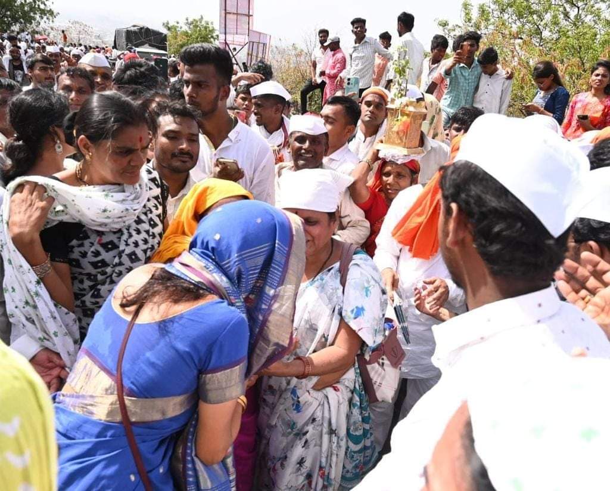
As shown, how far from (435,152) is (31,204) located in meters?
3.02

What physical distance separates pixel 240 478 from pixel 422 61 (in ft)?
25.5

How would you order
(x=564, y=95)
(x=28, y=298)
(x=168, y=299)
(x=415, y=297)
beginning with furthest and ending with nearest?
(x=564, y=95), (x=415, y=297), (x=28, y=298), (x=168, y=299)

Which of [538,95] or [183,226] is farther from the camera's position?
[538,95]

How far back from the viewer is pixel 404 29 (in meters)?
7.79

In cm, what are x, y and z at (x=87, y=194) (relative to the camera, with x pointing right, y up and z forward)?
(-83, 19, 196)

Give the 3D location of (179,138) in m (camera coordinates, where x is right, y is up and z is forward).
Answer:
(-0.69, 0.58, 2.81)

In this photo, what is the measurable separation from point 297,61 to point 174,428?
63.4ft

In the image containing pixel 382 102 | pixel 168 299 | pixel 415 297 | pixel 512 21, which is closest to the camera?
pixel 168 299

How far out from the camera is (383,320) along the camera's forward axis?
7.61 feet

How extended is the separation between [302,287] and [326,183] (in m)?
0.50

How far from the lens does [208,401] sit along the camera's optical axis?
1.51 meters

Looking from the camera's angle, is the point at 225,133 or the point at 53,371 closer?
the point at 53,371

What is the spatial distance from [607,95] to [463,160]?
5.93 meters

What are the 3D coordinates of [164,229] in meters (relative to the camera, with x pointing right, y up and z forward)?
(-0.66, 0.07, 2.42)

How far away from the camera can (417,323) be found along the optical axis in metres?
2.84

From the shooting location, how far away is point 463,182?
1.20 meters

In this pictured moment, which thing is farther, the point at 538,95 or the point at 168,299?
the point at 538,95

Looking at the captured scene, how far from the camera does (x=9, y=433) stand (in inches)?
25.1

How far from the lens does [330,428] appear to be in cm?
224

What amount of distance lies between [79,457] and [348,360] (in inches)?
44.0

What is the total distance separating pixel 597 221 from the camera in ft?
5.43

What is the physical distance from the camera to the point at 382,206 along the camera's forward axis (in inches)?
137
